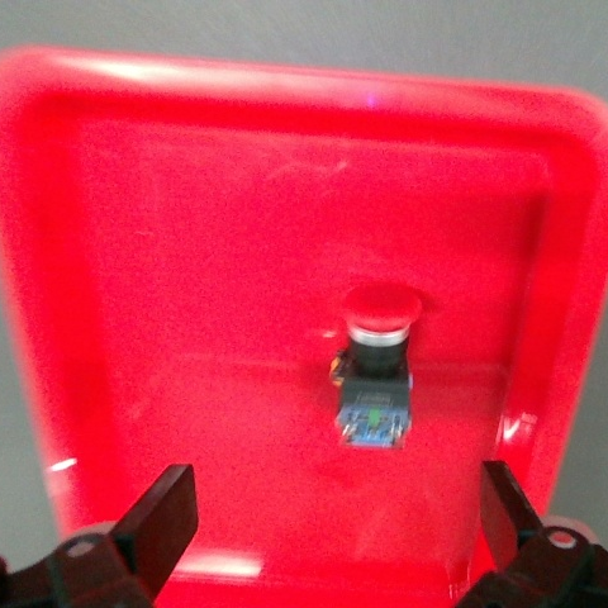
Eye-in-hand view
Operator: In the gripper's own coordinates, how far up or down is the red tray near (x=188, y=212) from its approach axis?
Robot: The up/down offset of the red tray near (x=188, y=212) from the tool axis, in gripper coordinates, is 4.0 in up.
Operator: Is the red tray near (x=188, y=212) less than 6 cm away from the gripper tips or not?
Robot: No.
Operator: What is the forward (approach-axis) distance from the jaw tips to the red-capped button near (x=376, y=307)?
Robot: Looks like 3.3 in.
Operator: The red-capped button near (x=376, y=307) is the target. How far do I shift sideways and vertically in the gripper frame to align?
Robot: Shift 0.5 in to the right and 2.2 in up.
